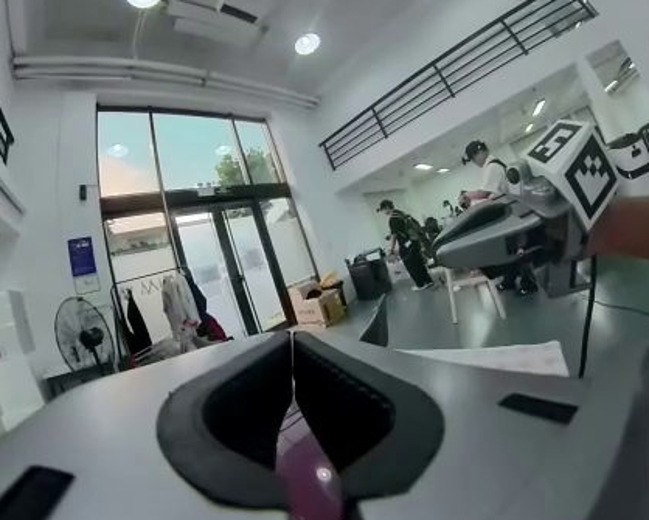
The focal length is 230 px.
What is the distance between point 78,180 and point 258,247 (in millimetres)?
3007

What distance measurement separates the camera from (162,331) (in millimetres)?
2622

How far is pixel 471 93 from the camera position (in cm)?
315.3

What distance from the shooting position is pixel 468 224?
23.9 centimetres

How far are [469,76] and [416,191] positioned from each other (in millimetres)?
3745

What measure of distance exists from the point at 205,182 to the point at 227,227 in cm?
89.0

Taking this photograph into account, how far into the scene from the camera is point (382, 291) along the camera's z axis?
180.40 inches

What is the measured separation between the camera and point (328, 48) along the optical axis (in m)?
3.888

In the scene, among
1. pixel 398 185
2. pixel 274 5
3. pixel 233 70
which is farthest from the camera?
pixel 398 185

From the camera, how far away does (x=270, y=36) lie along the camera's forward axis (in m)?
3.210

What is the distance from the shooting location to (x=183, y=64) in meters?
2.795

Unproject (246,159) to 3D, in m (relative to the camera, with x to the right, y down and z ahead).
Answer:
(-1.564, -2.022, 4.238)

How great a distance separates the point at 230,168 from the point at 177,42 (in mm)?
2676

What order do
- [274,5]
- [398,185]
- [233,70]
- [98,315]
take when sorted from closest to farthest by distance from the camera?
[98,315] < [274,5] < [233,70] < [398,185]

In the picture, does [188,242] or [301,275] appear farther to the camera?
[301,275]

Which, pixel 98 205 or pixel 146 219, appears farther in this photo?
pixel 146 219

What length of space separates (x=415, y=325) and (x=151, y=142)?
15.549ft

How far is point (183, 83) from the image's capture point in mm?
2916

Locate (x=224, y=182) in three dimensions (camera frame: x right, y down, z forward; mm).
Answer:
(-1799, -1378, 3803)

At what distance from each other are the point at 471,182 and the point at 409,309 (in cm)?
473.2

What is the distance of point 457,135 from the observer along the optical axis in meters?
3.972

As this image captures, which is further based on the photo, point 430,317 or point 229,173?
point 229,173

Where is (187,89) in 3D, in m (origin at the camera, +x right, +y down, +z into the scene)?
(-2.410, -3.012, 3.025)
